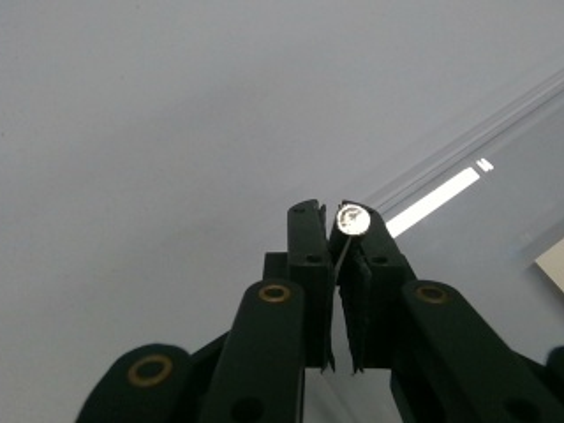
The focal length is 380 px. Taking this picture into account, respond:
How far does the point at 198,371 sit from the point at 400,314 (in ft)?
0.129

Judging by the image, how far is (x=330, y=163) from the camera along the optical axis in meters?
0.153

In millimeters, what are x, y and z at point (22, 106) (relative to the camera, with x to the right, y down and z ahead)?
(-114, -46, 169)

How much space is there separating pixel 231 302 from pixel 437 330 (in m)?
0.081

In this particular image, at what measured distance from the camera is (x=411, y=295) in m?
0.073

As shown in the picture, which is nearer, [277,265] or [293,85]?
[277,265]

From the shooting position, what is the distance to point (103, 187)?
15.0cm

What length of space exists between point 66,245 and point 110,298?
0.091 feet

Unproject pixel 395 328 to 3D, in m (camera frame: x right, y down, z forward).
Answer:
(0.023, 0.024, 0.077)

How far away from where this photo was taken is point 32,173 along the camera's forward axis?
0.153 m

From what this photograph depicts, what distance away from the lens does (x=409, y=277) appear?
0.262ft

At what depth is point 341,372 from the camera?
98mm

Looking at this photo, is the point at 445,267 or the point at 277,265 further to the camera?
the point at 445,267

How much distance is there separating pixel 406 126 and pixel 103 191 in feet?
0.413

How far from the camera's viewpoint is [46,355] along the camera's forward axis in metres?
0.124

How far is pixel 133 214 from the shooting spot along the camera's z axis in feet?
0.476

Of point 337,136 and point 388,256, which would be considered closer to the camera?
point 388,256
